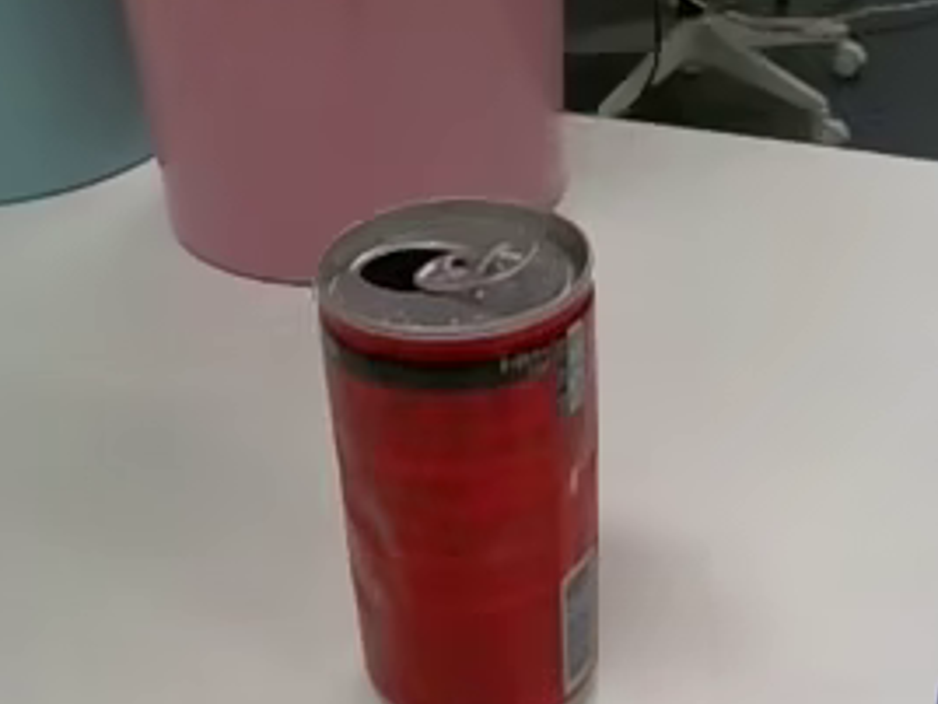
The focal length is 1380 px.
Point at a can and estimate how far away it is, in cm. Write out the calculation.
Pixel: (463, 467)
Edge pixels: (340, 474), (596, 464)
Span in pixels = √((596 − 340)² + (474 − 464)²) = 256 px
Actual span ≈ 5.0 cm
Depth = focal length × actual span / span in pixels = 1380 × 5.0 / 256 = 27.0 cm
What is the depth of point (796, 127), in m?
2.591
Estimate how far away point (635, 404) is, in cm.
39.2
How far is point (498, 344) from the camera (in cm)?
23.8
